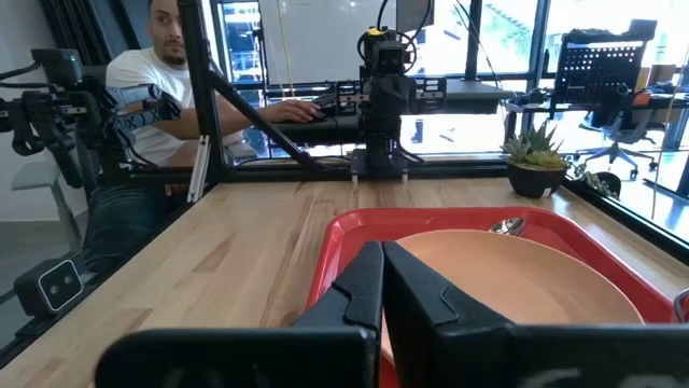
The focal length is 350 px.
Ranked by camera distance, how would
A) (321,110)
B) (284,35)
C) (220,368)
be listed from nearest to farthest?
(220,368) < (321,110) < (284,35)

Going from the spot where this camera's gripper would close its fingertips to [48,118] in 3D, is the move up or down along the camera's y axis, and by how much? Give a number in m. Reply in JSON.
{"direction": "up", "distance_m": 0.143}

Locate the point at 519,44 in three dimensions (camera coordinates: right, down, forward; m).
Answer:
(1.659, -1.483, 3.421)

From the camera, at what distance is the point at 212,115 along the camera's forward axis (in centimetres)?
73.2

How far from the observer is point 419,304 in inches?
2.62

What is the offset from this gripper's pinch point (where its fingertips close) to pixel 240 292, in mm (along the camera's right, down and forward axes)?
(-139, 95, 297)

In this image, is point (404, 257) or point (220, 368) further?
point (404, 257)

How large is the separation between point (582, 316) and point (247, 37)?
3.580m

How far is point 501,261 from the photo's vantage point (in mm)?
426

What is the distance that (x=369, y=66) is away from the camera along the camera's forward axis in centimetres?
62.1

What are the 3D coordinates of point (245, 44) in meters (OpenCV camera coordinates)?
(-1.003, -1.436, 3.321)

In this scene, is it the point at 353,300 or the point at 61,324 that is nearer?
the point at 353,300

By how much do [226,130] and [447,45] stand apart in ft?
10.321

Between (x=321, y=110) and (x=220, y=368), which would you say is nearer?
(x=220, y=368)

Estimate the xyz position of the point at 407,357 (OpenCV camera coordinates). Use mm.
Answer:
(12, 35, 75)

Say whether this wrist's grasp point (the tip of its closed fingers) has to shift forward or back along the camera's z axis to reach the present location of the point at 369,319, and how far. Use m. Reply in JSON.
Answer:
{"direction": "back", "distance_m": 0.049}

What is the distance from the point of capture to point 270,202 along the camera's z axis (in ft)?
2.197

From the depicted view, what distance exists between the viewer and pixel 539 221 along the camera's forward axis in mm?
534

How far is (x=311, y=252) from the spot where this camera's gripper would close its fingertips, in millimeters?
388

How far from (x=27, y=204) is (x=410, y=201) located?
312.9 centimetres

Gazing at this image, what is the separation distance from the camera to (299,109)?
3.630 ft

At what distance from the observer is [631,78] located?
6.948 feet

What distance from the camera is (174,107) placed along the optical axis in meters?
0.774

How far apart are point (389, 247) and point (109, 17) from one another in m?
3.209

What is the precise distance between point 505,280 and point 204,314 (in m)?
0.339

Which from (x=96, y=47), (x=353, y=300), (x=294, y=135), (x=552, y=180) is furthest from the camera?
(x=96, y=47)

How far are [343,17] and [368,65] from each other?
2.690 metres
